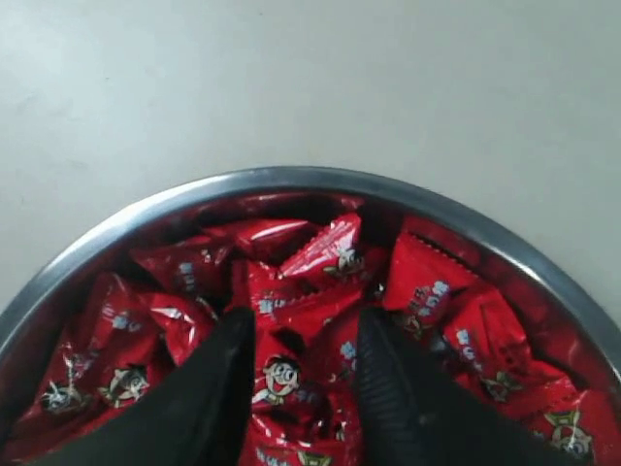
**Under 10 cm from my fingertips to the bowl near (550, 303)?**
Yes

